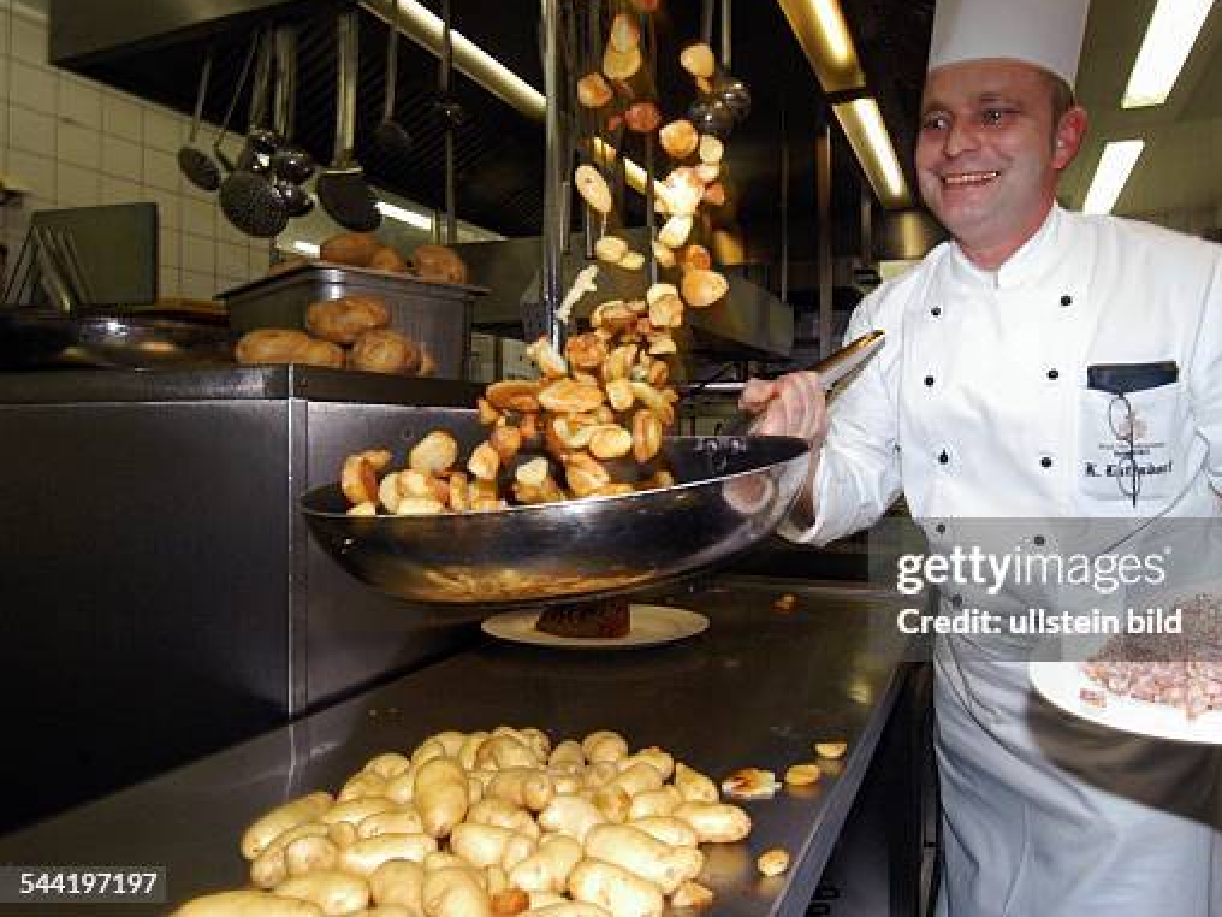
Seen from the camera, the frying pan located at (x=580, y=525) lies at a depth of 0.65 m.
